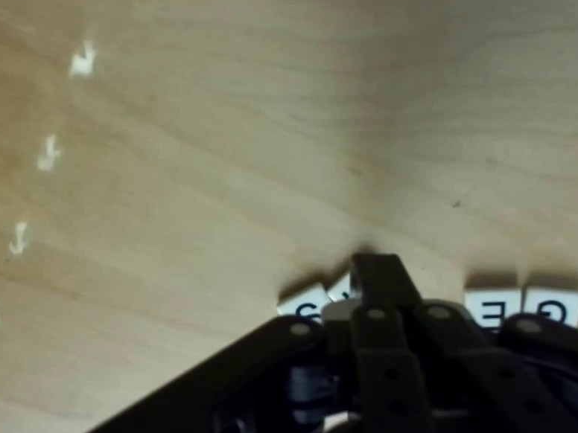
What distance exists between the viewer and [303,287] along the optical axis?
0.20 metres

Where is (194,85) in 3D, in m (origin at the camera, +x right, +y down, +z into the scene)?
(-0.031, -0.043, 0.180)

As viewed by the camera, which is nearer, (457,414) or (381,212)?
(457,414)

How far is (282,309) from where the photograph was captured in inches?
7.76

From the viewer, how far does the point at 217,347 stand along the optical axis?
0.676ft

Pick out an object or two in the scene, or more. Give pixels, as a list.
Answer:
- half-hidden tile (341, 289)

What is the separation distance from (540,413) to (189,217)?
133 mm

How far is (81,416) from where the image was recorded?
218mm

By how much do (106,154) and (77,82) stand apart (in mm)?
25

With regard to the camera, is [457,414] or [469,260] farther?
[469,260]

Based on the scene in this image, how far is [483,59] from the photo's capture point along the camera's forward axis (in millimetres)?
172

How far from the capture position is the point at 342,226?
0.622ft

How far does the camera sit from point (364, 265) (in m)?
0.16

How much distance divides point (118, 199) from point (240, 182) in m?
0.04

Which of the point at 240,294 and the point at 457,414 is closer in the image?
the point at 457,414

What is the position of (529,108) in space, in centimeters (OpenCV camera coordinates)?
(7.6, -3.4, 17.5)

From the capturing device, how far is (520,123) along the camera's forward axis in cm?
17.6

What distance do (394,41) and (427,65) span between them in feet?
0.04
